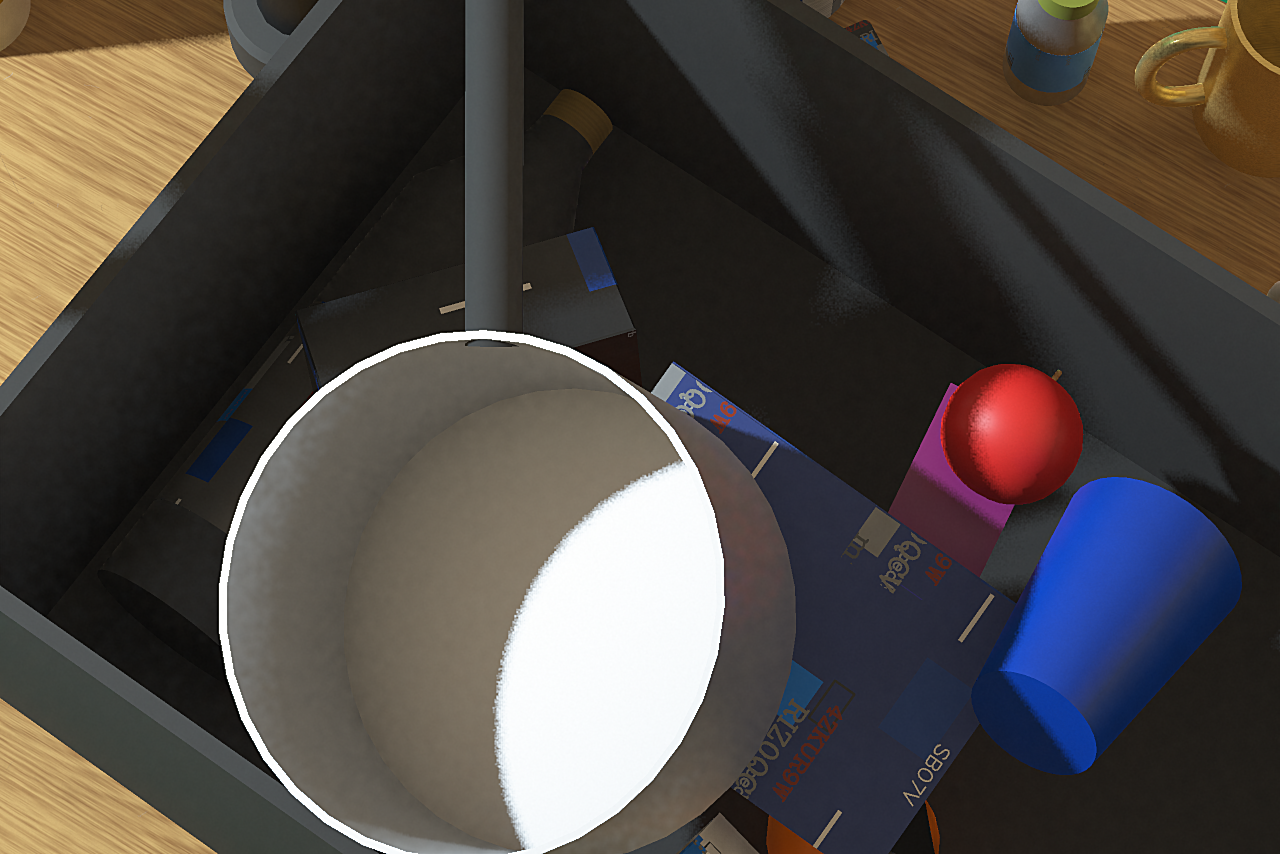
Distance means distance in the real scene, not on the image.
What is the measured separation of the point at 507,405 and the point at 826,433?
24.2cm

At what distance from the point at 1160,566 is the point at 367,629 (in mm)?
323

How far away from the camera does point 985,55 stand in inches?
65.69

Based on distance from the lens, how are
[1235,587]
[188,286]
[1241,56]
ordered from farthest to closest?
[1241,56] > [188,286] > [1235,587]

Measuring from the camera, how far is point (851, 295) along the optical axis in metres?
1.621

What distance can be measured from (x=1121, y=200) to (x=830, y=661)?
1.177 ft

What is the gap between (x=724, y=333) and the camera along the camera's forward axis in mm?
1613

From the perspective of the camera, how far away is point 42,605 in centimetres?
154.7

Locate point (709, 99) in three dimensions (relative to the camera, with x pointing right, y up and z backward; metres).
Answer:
(0.031, 0.148, -1.553)

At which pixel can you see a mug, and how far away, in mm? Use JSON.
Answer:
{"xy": [1228, 85], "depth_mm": 1594}

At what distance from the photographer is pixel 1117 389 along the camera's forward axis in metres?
1.538

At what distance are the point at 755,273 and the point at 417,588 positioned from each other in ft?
0.982

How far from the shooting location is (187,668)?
155.3 cm

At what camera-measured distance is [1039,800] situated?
1539 millimetres

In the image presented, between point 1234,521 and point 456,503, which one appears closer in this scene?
point 456,503

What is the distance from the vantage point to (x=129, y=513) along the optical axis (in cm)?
157.8

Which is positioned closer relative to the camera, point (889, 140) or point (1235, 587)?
point (1235, 587)

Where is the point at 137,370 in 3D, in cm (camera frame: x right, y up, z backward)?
(-21.6, 2.4, -147.4)
